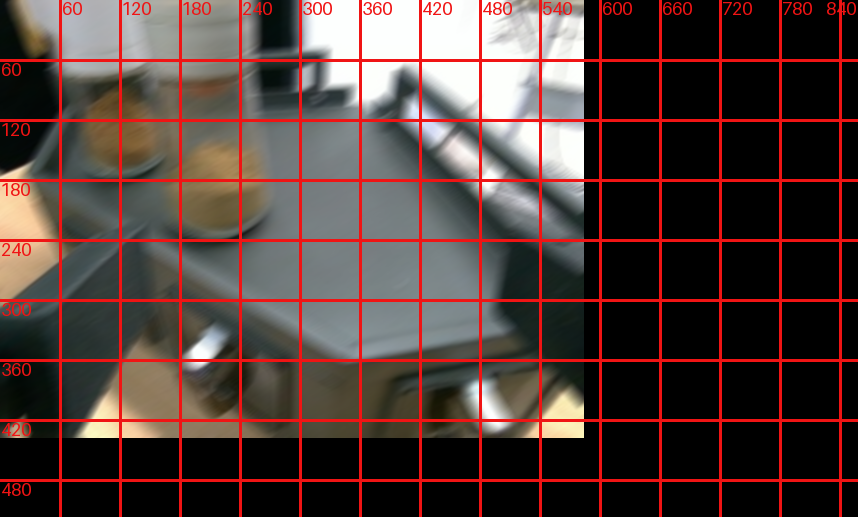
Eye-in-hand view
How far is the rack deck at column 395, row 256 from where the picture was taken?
0.221 metres

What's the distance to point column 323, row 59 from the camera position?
0.366 metres

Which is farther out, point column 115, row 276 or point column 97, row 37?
point column 97, row 37

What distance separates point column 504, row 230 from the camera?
0.223 metres

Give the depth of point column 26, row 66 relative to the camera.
1.090 metres

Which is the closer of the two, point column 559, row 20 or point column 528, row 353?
point column 528, row 353

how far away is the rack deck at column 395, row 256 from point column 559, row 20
1.813 metres

